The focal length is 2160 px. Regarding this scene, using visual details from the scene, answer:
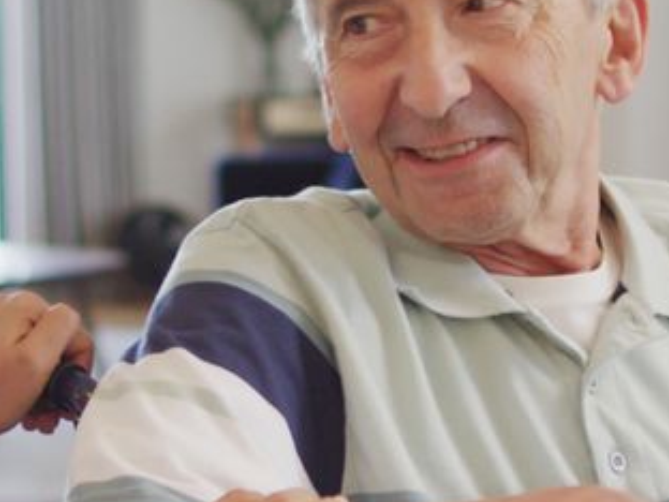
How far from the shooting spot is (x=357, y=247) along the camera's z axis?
150 cm

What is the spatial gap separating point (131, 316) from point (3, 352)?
7.62 meters

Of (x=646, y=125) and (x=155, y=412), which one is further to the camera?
(x=646, y=125)

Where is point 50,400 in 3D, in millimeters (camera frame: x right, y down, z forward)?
(-197, 103, 1494)

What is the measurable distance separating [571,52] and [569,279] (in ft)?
0.54

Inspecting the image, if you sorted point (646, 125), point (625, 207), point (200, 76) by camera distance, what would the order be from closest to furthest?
point (625, 207) → point (646, 125) → point (200, 76)

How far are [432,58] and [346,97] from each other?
0.07 m

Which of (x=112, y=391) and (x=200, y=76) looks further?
(x=200, y=76)

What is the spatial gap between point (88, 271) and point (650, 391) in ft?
17.1

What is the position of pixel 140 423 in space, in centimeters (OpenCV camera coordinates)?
(-12, 11, 132)

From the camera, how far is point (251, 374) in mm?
1378

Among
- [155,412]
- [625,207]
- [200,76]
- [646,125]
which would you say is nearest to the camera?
[155,412]

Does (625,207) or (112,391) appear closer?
(112,391)

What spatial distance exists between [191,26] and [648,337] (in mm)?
8222

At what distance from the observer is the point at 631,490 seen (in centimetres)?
145

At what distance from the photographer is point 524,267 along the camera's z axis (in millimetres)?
1600

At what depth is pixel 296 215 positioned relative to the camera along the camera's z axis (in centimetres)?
153

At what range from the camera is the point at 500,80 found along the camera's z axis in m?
1.53

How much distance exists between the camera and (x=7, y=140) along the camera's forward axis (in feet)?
31.5

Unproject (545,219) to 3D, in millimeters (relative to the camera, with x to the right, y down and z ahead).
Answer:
(154, -23, 1589)

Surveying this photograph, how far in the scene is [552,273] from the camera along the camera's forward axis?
1.61 meters

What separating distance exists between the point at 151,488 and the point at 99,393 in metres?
0.11

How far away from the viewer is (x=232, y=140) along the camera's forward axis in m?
9.66
